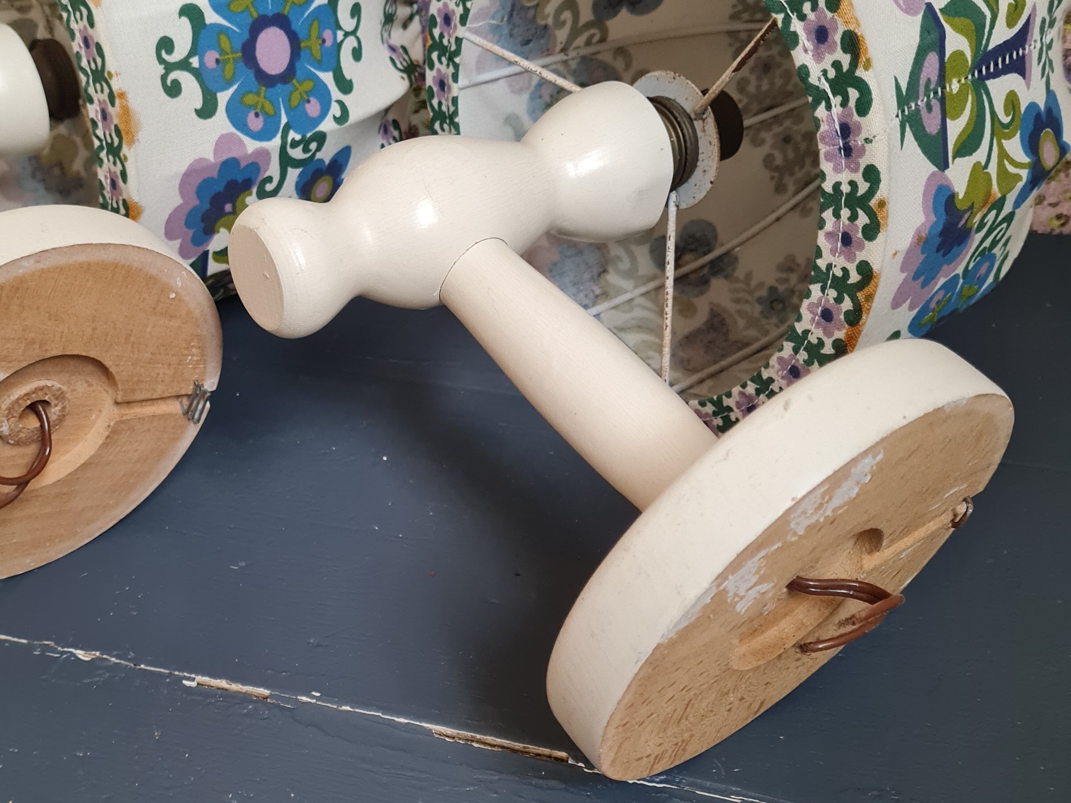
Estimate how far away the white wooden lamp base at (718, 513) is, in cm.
38.4
